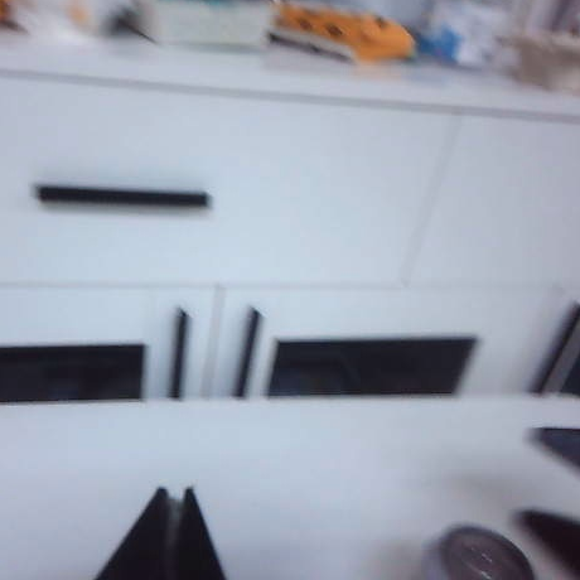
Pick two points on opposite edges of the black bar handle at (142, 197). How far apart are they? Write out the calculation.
Real size ≈ 14.7 cm
Endpoints: (35, 193), (209, 200)
Size in pixels = sqrt((209 - 35)^2 + (200 - 193)^2) = 174 px
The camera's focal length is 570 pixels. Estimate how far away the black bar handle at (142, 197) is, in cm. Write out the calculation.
Distance = focal length * real size / size in pixels = 570 * 14.7 / 174 = 48.2 cm
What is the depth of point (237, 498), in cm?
49.6
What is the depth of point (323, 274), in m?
0.591
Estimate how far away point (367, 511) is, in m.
0.499
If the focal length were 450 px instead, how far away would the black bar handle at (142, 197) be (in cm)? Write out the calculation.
Distance = focal length * real size / size in pixels = 450 * 14.7 / 174 = 38.0 cm
